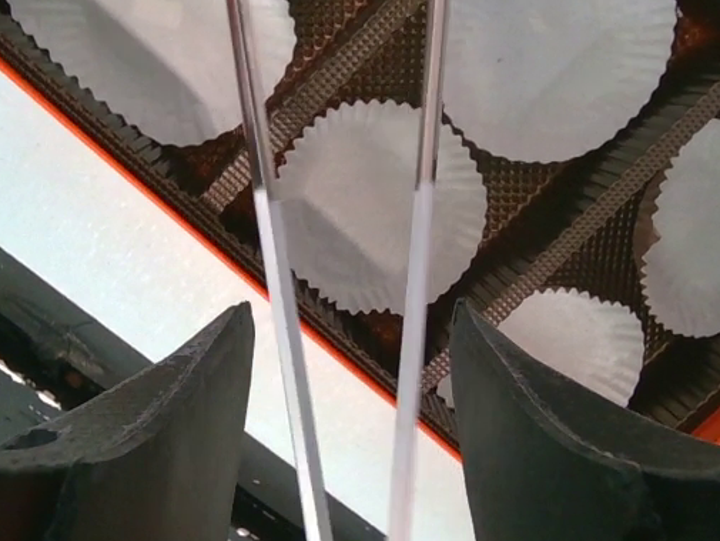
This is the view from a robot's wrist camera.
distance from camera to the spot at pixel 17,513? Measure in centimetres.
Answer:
4.7 cm
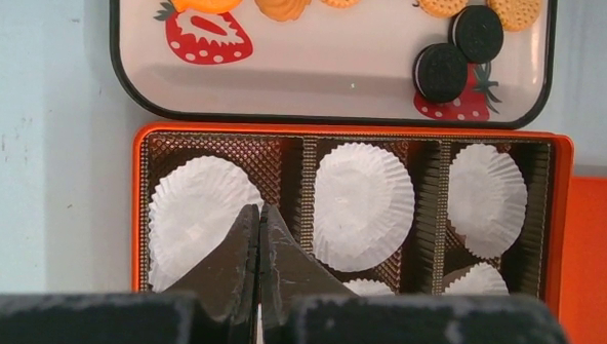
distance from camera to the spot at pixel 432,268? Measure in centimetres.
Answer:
33.1 cm
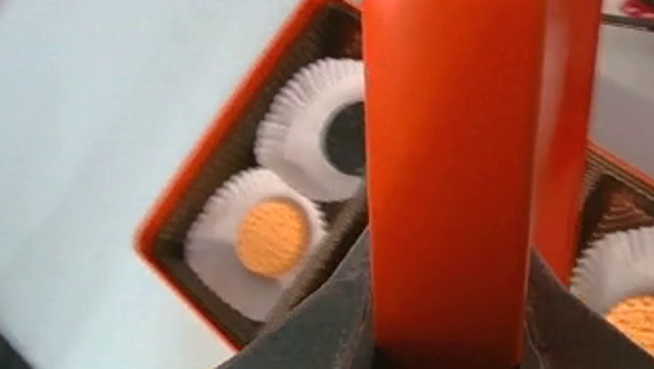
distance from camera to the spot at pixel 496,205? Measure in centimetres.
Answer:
7.5 cm
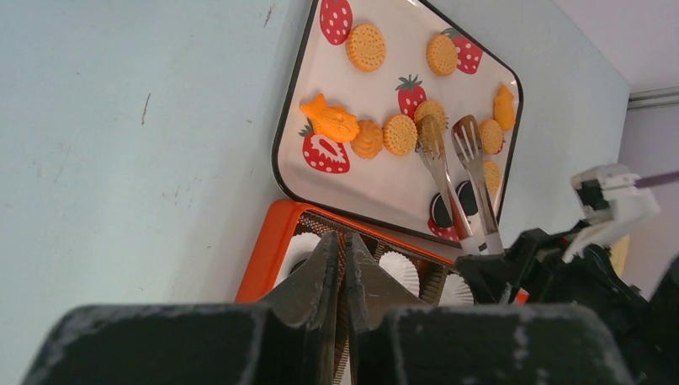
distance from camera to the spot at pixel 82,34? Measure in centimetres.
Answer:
26.1 cm
